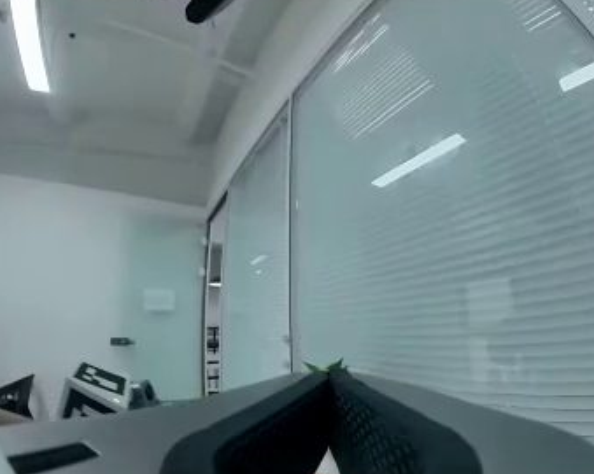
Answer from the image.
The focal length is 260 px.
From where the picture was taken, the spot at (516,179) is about 37 centimeters away.
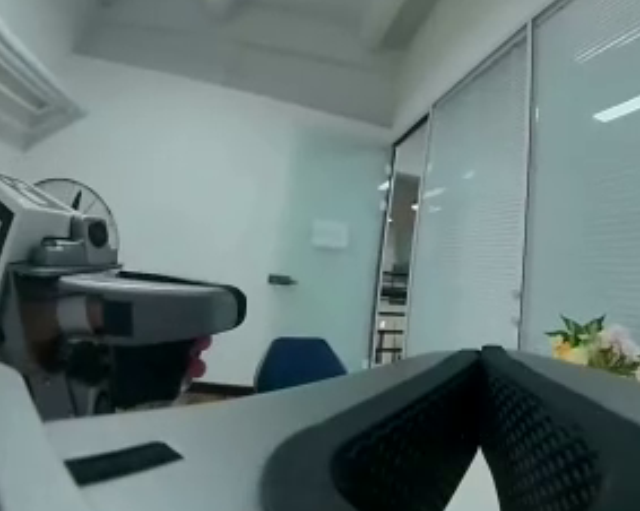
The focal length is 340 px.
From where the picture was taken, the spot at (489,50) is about 137 centimeters away.
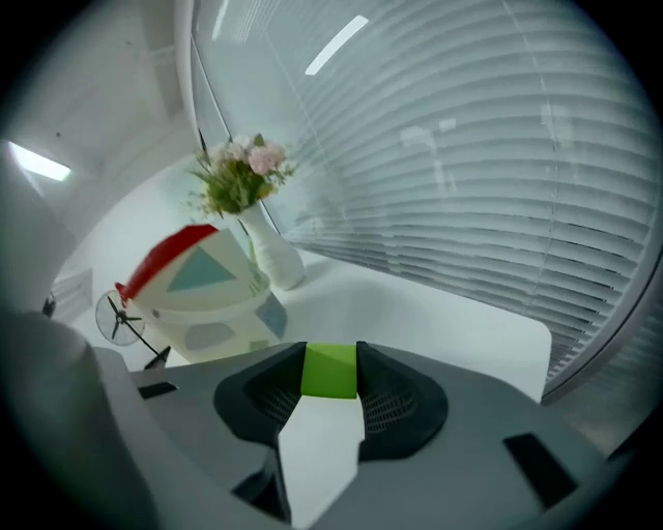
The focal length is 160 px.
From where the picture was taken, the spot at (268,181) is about 28 centimeters away.
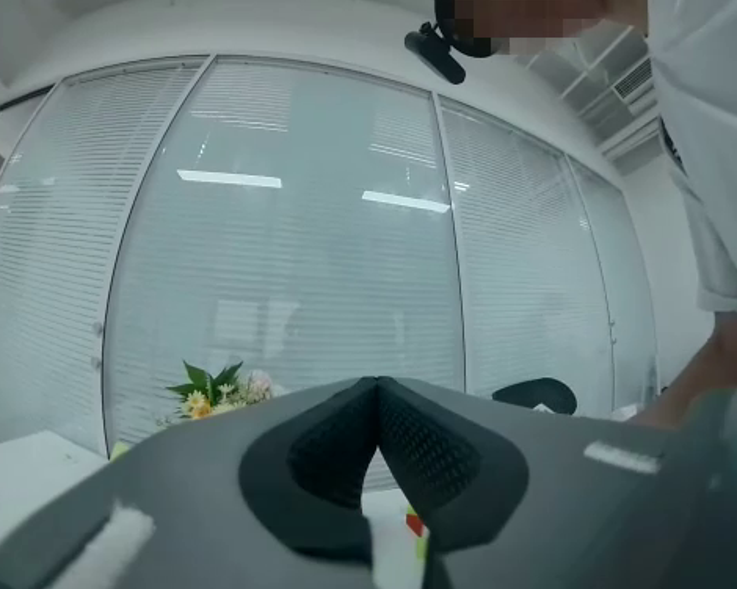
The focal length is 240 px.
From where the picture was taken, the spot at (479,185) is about 87 centimeters away.
